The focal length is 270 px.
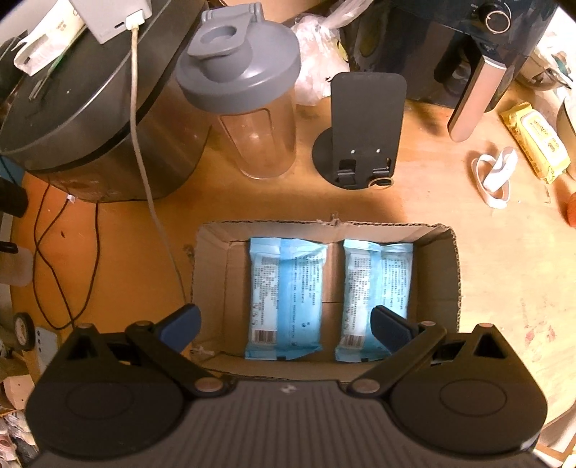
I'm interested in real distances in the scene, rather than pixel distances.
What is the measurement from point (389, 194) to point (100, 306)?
15.79 inches

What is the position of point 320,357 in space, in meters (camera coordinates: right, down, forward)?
(0.035, 0.116, 0.254)

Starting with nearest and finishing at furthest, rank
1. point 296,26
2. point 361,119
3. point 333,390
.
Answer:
point 333,390 → point 361,119 → point 296,26

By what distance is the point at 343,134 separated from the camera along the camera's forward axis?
218 millimetres

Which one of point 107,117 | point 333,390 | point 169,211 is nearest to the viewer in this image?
point 333,390

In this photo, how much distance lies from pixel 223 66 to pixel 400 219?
243mm

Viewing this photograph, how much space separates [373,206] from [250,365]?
214 mm

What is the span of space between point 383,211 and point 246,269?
0.166m

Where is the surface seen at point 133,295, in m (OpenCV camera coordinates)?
(-0.193, 0.066, 0.294)

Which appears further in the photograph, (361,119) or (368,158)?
(368,158)

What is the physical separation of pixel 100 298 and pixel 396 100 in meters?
0.412

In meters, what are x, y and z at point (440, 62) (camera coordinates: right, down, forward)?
(0.184, -0.216, 0.226)

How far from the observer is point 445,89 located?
26.9 centimetres

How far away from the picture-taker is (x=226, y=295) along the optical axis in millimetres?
280

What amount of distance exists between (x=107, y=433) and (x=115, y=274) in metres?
0.329

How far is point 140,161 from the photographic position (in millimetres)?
175

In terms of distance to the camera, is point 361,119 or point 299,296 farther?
point 299,296

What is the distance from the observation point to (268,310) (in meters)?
0.257

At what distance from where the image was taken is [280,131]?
0.213m

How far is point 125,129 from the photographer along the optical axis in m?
0.164

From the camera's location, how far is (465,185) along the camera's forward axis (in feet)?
0.944

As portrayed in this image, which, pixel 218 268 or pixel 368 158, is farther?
pixel 218 268

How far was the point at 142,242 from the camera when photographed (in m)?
0.305
